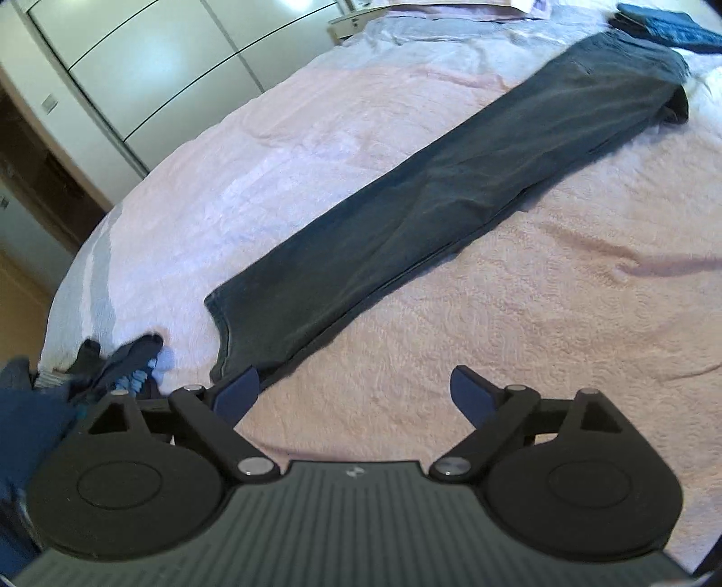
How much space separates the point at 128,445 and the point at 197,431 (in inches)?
0.76

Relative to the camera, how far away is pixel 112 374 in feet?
1.033

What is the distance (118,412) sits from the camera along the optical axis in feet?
0.240

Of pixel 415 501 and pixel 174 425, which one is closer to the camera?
pixel 415 501

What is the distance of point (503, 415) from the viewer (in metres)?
0.081

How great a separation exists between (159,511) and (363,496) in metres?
0.040

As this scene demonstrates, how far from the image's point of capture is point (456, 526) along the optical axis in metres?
0.047

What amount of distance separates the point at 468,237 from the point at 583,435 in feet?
0.787

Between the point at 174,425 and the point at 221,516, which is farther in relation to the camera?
the point at 174,425

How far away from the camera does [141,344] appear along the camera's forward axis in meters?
0.344

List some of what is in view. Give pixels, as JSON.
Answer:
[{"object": "pink bedspread", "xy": [518, 325]}]

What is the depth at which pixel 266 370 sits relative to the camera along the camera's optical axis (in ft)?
0.958

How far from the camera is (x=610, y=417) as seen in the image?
68 millimetres

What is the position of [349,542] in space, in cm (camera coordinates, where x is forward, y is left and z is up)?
(4.5, 0.2, -4.1)

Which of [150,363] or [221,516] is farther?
[150,363]

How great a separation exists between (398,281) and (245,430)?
19.0cm

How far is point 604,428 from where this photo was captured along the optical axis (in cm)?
6.8

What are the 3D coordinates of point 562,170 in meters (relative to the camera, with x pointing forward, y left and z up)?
(0.278, -0.205, 0.124)
